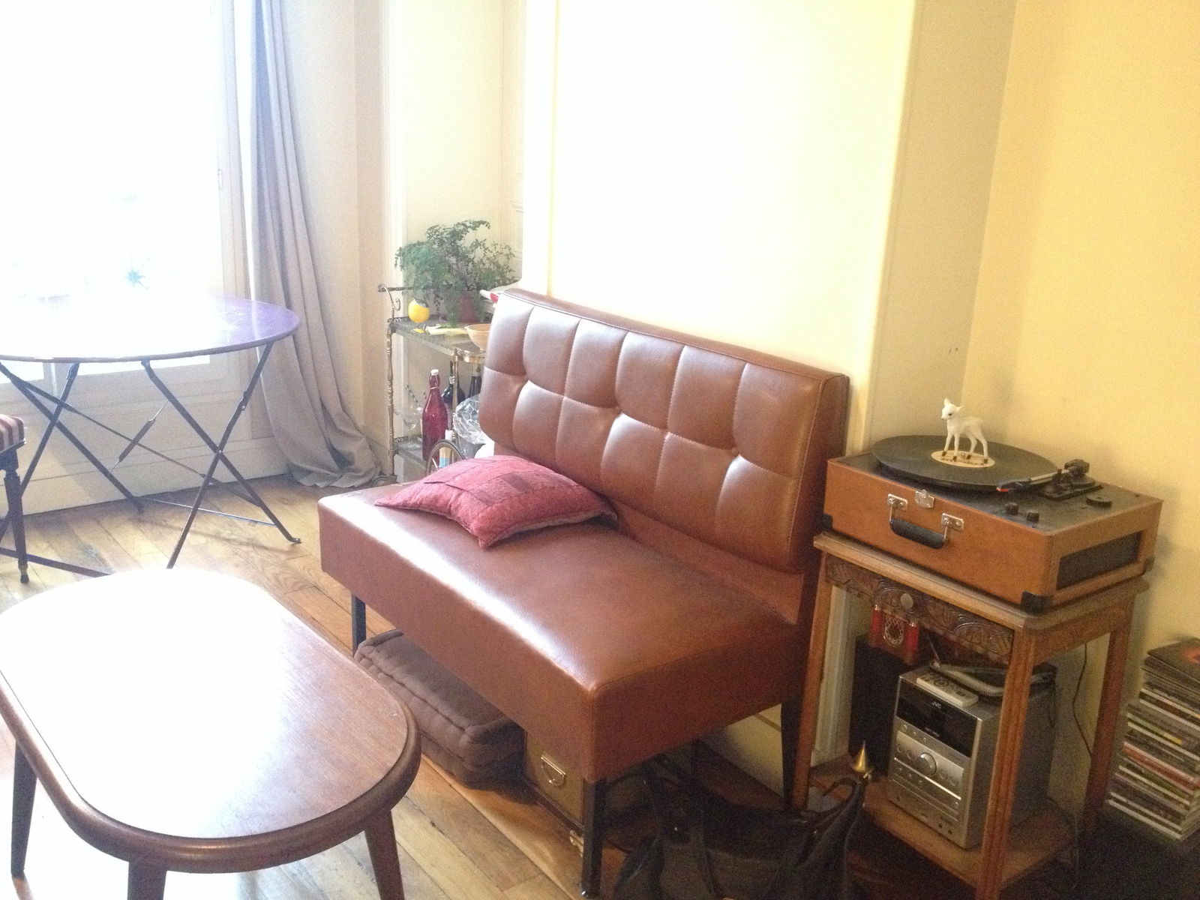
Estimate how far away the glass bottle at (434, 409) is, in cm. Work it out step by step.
Opposite edges: (430, 371), (430, 456)
Actual size ≈ 28.4 cm
Size in pixels = 456 − 371 = 85 px
Focal length ≈ 1210 px
Distance = focal length × actual size ÷ size in pixels = 1210 × 28.4 ÷ 85 = 404.3 cm
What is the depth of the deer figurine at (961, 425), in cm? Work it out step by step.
Opposite edges: (944, 399), (944, 451)
Actual size ≈ 8.7 cm
Size in pixels = 451 − 399 = 52 px
Distance = focal length × actual size ÷ size in pixels = 1210 × 8.7 ÷ 52 = 202.4 cm
